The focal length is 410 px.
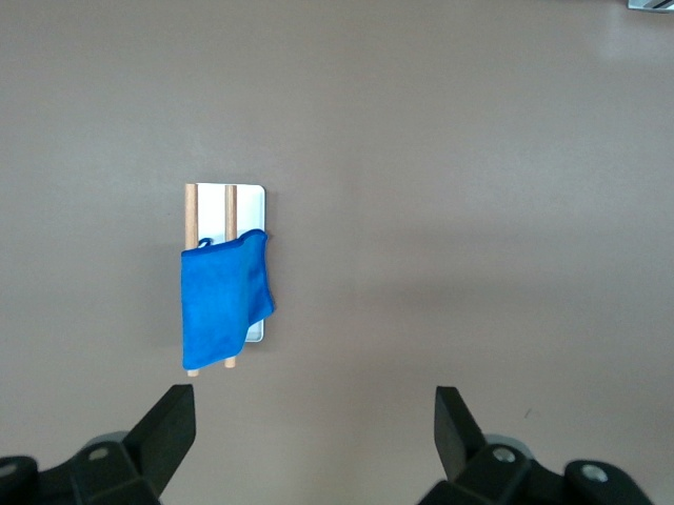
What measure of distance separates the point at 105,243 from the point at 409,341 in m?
0.491

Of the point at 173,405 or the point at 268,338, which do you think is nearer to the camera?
the point at 173,405

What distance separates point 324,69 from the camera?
595 millimetres

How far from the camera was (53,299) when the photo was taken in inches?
24.22

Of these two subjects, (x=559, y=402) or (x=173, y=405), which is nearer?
(x=173, y=405)

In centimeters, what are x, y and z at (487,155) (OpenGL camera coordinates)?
(22.6, 15.7, -62.6)

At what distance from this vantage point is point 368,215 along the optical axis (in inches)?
24.70

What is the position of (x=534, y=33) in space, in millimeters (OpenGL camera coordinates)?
(291, 336, -606)

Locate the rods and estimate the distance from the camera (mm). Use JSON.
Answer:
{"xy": [191, 205], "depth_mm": 484}

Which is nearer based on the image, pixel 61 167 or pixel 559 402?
pixel 61 167

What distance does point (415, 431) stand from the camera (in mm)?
681

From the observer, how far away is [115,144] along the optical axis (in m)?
0.591

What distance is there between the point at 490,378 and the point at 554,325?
13.7 centimetres

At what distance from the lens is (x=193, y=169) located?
602mm

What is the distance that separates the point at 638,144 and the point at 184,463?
0.892m

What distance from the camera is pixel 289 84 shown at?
1.950 feet

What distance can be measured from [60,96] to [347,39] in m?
0.419

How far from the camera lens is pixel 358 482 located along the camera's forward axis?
68.8 cm
